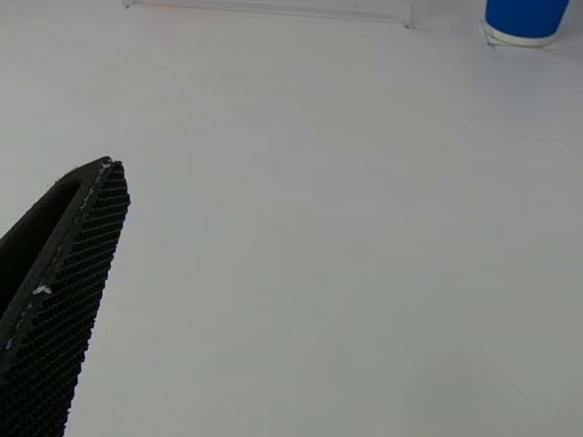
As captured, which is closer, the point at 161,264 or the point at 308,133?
the point at 161,264

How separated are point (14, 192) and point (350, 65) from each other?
9.56 inches

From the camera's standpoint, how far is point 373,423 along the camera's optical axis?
24.0 centimetres

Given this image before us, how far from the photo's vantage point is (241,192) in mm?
343

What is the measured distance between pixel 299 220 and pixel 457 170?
0.340 ft

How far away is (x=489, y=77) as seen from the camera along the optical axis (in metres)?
0.454

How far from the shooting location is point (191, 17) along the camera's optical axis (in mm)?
509

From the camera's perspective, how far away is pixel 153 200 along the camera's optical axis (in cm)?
33.7

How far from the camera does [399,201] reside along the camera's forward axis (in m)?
0.342

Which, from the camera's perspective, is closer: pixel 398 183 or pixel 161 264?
pixel 161 264

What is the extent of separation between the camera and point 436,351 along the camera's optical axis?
26.7 cm

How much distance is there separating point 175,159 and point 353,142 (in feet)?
0.345

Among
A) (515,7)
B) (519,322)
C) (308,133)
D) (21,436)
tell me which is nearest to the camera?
(21,436)

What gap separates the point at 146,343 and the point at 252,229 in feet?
0.268

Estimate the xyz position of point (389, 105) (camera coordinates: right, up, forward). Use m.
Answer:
(0.065, 0.075, 0.417)

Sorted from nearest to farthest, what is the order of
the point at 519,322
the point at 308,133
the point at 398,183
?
1. the point at 519,322
2. the point at 398,183
3. the point at 308,133

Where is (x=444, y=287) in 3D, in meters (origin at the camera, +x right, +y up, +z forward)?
(0.071, -0.032, 0.295)

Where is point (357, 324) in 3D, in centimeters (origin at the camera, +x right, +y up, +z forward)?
(2.9, -4.6, 27.7)

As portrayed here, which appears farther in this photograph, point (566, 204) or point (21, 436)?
point (566, 204)

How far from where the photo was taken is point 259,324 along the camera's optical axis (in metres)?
0.275

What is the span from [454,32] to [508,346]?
32.0cm

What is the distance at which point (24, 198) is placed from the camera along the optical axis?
1.098ft

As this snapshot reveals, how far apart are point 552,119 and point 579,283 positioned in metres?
0.155
